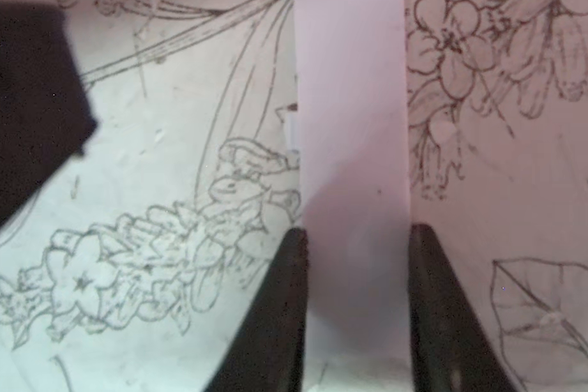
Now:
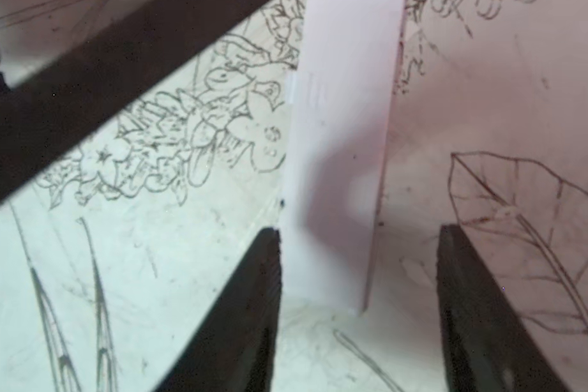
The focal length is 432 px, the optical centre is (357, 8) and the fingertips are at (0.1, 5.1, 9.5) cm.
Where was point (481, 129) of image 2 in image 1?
[524, 234]
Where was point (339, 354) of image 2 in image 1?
out of view
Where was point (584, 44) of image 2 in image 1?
out of view
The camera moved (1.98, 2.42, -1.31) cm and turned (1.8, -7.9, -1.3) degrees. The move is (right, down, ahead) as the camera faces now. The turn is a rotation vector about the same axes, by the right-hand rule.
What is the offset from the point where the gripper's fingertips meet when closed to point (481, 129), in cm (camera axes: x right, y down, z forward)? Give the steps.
In image 1: (524, 234)
Lens distortion: small
Without the rotation = (524, 234) rotated by (-1.8, 7.9, 1.3) degrees = (595, 272)
Disparity in y = 272 - 129 = 143 px
Pixels from centre = 272 - 8 = 264 px
Depth = (focal length * move down - pixels from centre * move ahead) / disparity = (432 * 2.42 - 264 * (-1.31)) / 143 = (1045.44 - (-345.84)) / 143 = 1391.28 / 143 = 9.7 cm
Right of the camera: about 2.8 cm
Down from the camera: about 2.5 cm
From the fingertips = (right, down, depth) - fingertips = (2.8, 2.5, 9.7) - (0.1, 5.1, 9.5) = (2.7, -2.6, 0.2) cm
Between the fingers? no
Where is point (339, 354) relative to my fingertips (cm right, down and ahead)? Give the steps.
In image 1: out of view, so can't triangulate
Estimated depth: about 10.9 cm
Right of the camera: about -0.4 cm
Down from the camera: about 8.2 cm
From the fingertips = (right, down, depth) - fingertips = (-0.4, 8.2, 10.9) - (0.1, 5.1, 9.5) = (-0.5, 3.1, 1.4) cm
Between the fingers? no
